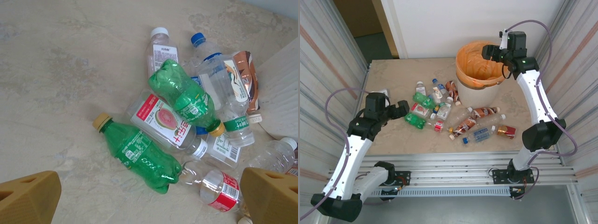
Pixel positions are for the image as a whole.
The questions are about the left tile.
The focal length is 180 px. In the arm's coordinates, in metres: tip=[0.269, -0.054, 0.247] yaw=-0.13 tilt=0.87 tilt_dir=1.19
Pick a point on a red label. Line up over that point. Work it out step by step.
Red label: pixel (219, 189)
Spot straight below the gripper: (108, 181)
Offset right in the picture ≈ 0.169 m
Offset up in the picture ≈ -0.010 m
Picture right, in the arm's axes = (cos(yaw), sin(yaw)) = (cos(-0.13), sin(-0.13)) = (0.992, -0.130)
Picture up, in the arm's axes = (-sin(yaw), cos(yaw)) = (0.130, 0.992)
Move = offset right × picture right + offset up × picture up = 0.169 × (0.992, -0.130) + (-0.010) × (0.130, 0.992) = (0.166, -0.032) m
Goal = tip + move = (0.269, -0.054) + (0.166, -0.032) = (0.435, -0.086) m
Length of the move = √(0.166² + (-0.032)²) = 0.169 m
Already lined up (within 0.02 m)? 0.169 ≥ 0.02, so no
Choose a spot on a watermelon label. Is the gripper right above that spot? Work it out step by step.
Watermelon label: pixel (163, 120)
Spot straight below the gripper: (108, 181)
Offset right in the picture ≈ 0.081 m
Offset up in the picture ≈ 0.098 m
Picture right, in the arm's axes = (cos(yaw), sin(yaw)) = (cos(-0.13), sin(-0.13)) = (0.992, -0.130)
Picture up, in the arm's axes = (-sin(yaw), cos(yaw)) = (0.130, 0.992)
Move = offset right × picture right + offset up × picture up = 0.081 × (0.992, -0.130) + 0.098 × (0.130, 0.992) = (0.093, 0.087) m
Goal = tip + move = (0.269, -0.054) + (0.093, 0.087) = (0.362, 0.033) m
Length of the move = √(0.093² + 0.087²) = 0.127 m
Lined up (within 0.02 m)? 0.127 ≥ 0.02, so no
